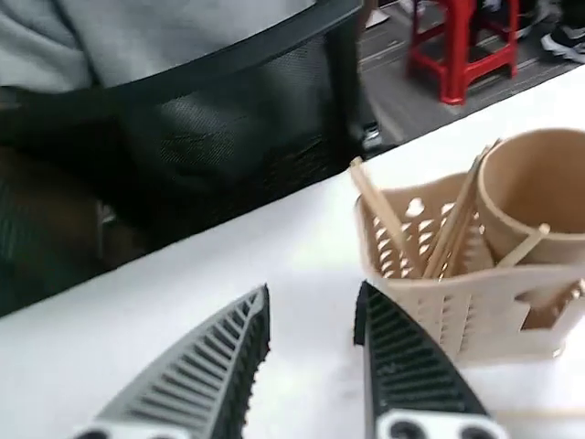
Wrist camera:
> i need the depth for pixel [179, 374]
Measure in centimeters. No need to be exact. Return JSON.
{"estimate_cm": 9}
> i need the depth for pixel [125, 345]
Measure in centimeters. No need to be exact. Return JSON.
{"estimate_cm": 43}
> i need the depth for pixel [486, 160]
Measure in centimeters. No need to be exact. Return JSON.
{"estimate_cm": 23}
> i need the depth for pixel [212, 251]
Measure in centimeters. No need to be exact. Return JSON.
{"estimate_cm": 47}
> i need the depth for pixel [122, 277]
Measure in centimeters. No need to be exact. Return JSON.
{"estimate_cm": 48}
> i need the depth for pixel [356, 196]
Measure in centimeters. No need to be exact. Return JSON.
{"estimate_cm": 47}
